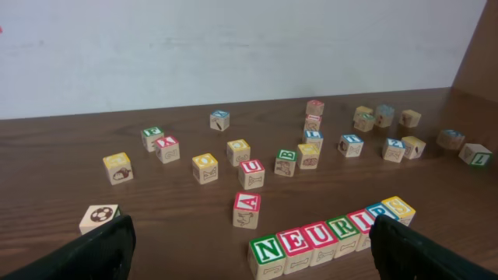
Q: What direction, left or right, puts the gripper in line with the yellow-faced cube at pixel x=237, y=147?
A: left
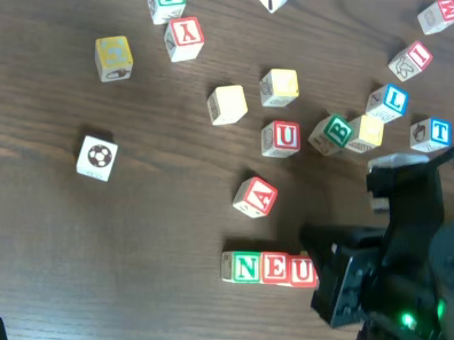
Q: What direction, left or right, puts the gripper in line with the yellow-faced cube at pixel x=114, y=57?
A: left
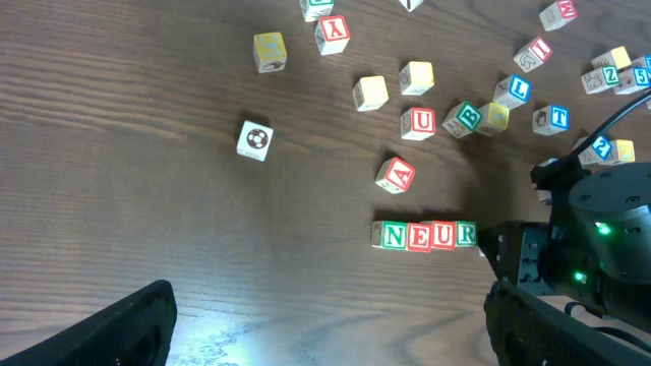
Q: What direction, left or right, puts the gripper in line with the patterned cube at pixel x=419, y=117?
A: right
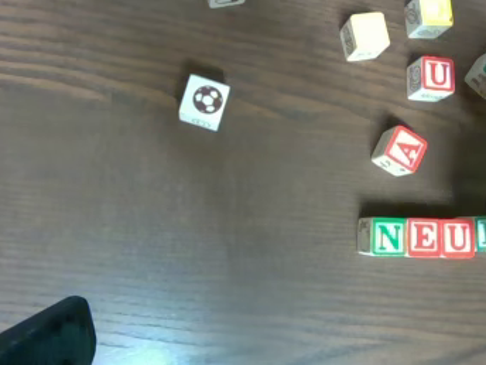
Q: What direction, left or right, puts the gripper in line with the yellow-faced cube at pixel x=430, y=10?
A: right
